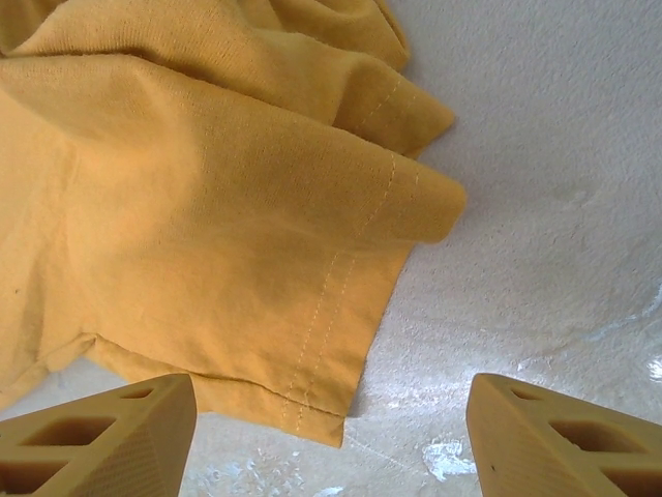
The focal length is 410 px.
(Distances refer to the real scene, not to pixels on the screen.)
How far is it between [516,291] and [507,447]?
0.178 ft

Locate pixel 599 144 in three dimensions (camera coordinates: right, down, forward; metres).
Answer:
(0.070, -0.026, 0.104)

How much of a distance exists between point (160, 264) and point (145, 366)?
0.177 ft

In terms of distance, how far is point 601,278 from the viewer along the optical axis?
10.8 cm

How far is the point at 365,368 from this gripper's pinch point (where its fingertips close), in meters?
0.05

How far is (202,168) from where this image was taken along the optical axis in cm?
9.0

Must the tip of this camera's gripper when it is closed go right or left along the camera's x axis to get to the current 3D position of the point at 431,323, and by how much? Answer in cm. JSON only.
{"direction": "right", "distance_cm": 3.2}

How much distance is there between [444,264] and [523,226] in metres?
0.03

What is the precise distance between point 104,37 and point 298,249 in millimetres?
76

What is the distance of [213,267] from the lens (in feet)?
0.45

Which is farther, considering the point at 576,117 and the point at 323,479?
the point at 323,479

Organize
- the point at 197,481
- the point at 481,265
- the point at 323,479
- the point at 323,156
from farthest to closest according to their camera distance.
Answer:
the point at 197,481 → the point at 323,479 → the point at 481,265 → the point at 323,156

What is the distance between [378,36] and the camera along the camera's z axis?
11.7 centimetres

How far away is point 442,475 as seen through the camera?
13.7 centimetres

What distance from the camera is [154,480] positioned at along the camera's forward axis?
76 millimetres

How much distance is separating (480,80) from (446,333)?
0.249 ft

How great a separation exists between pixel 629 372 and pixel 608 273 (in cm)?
2.8

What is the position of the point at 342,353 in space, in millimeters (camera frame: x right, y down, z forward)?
(5, 38, 143)

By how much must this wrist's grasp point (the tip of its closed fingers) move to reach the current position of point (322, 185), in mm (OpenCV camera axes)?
(-2, -48, 2)

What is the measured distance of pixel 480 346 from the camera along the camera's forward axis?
125mm

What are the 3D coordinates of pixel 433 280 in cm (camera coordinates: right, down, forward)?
(3.3, 1.1, 12.8)

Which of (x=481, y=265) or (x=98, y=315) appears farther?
(x=98, y=315)

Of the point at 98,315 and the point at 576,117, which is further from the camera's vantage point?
the point at 98,315

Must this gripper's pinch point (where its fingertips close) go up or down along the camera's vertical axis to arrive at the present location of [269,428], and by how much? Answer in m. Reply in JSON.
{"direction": "down", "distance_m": 0.041}

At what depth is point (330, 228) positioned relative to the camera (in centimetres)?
10.6

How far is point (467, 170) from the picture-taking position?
0.12 metres

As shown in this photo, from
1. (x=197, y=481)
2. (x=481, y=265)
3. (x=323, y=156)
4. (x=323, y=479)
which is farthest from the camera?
(x=197, y=481)
